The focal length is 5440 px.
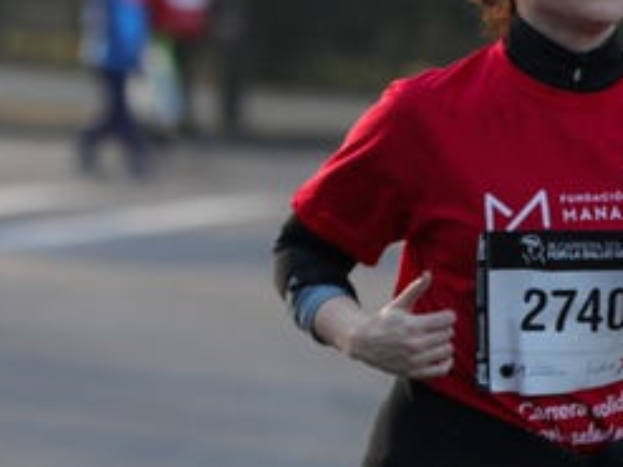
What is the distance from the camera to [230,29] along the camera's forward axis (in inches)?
1933

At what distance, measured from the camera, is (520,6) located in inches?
320

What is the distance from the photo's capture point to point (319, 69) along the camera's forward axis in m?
61.8

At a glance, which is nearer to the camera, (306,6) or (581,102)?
(581,102)

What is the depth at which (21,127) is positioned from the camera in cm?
5285

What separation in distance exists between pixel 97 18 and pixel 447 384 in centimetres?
3482

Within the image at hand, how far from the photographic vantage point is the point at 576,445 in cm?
799

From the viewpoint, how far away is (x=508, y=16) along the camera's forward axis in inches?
330

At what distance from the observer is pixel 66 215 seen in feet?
118

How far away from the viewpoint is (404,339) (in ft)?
24.7

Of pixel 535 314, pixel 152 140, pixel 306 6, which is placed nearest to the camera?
pixel 535 314

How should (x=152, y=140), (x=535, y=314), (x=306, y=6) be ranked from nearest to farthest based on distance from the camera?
(x=535, y=314) → (x=152, y=140) → (x=306, y=6)

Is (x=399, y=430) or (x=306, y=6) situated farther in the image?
(x=306, y=6)

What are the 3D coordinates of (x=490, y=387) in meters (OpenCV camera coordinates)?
(0.26, 0.22, 7.92)

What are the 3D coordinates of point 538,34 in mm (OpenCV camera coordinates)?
(336, -295, 8060)

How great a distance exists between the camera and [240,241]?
110 ft

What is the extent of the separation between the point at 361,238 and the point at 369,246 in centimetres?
3

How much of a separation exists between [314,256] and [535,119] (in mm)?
435

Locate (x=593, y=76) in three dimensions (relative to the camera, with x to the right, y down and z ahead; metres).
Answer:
(0.42, -0.23, 8.06)

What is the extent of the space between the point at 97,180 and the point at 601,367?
33.5 meters

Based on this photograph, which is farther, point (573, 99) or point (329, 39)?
point (329, 39)

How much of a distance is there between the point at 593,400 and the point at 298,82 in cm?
5382

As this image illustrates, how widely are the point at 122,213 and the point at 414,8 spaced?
2571 cm
